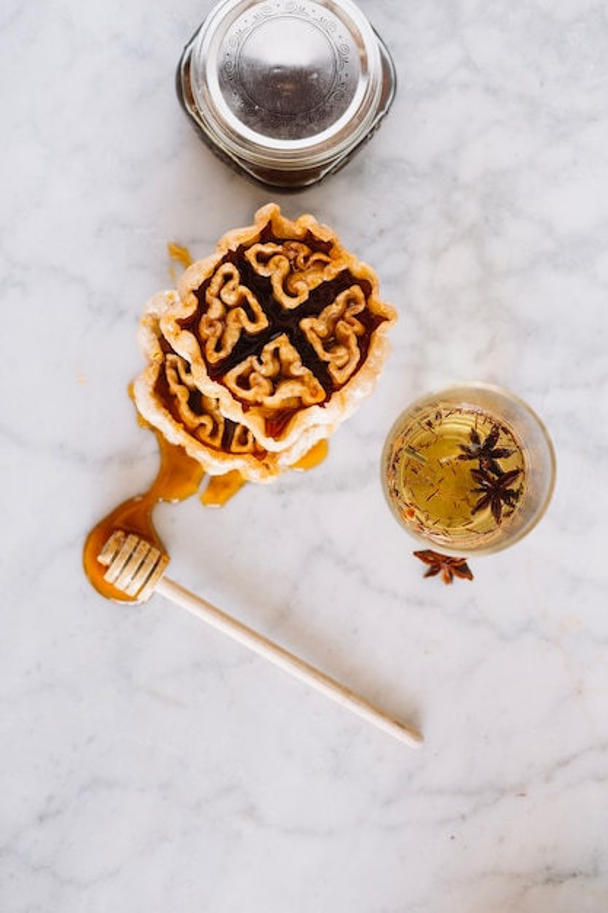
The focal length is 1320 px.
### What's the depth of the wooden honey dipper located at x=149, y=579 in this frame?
~22.2 in

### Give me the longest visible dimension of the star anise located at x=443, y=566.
~1.1 in

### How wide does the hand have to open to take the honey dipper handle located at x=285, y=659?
~0.3 in

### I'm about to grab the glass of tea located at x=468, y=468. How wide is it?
~2.9 in

